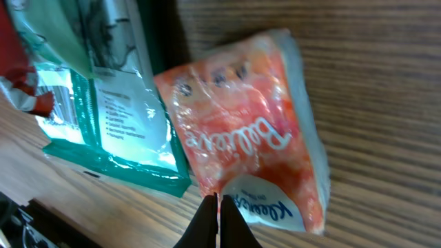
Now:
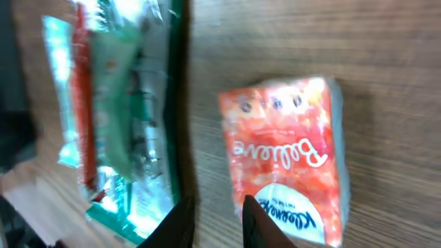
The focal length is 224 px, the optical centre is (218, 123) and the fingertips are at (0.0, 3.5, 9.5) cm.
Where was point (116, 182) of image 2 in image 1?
[73, 93]
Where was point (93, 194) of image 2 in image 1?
[26, 99]
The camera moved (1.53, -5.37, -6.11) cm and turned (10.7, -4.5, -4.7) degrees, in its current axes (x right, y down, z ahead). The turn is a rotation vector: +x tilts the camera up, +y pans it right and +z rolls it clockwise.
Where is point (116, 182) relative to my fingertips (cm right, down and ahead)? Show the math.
Match in image 1: (73, 93)
Lens distortion: small
Corrected for the turn = (73, 93) rotated by (-10.7, 4.5, 4.7) degrees = (99, 125)
Shift in y = 125 − 182 = -57 px
Pixels from centre = 125 − 123 = 2 px
Depth = (focal length × move down − pixels from centre × move ahead) / shift = (224 × (-5.37) − 2 × (-6.11)) / (-57) = (-1202.88 − (-12.22)) / (-57) = -1190.66 / (-57) = 20.9 cm
Right of the camera = (x − centre x) × depth / focal length = (116 − 218) × 20.9 / 224 = -9.5 cm
Down from the camera = (y − centre y) × depth / focal length = (182 − 123) × 20.9 / 224 = 5.5 cm
Offset = (right, down, depth) − fingertips = (-9.5, 5.5, 20.9) − (0.0, 3.5, 9.5) = (-9.5, 2.0, 11.4) cm
Is that point where the fingertips would close? no
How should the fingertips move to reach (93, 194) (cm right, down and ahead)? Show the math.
Match in image 1: (26, 99)
Lens distortion: small
Corrected for the turn = (26, 99) rotated by (-10.7, 4.5, 4.7) degrees = (57, 127)
Shift in y = 127 − 194 = -67 px
Pixels from centre = 127 − 123 = 4 px
Depth = (focal length × move down − pixels from centre × move ahead) / shift = (224 × (-5.37) − 4 × (-6.11)) / (-67) = (-1202.88 − (-24.44)) / (-67) = -1178.44 / (-67) = 17.6 cm
Right of the camera = (x − centre x) × depth / focal length = (93 − 218) × 17.6 / 224 = -9.8 cm
Down from the camera = (y − centre y) × depth / focal length = (194 − 123) × 17.6 / 224 = 5.6 cm
Offset = (right, down, depth) − fingertips = (-9.8, 5.6, 17.6) − (0.0, 3.5, 9.5) = (-9.8, 2.1, 8.1) cm
Is that point where the fingertips would close? no
